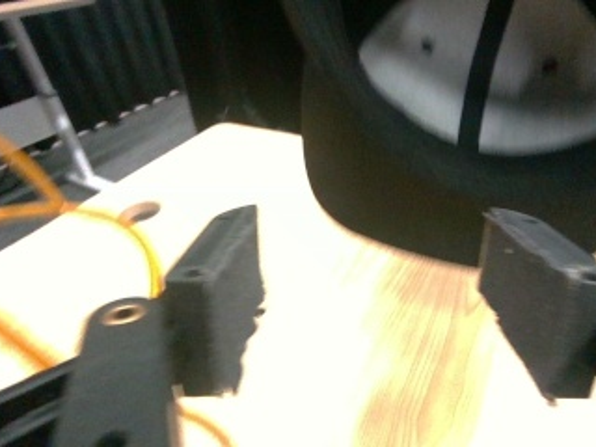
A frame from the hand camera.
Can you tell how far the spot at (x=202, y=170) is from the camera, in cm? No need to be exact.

Approximately 57 cm.

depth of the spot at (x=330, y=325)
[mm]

Approximately 334 mm.

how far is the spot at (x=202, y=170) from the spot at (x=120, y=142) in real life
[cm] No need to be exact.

Approximately 181 cm.

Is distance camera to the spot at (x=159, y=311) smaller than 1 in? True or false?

False.

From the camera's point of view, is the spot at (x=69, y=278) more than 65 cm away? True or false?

False.

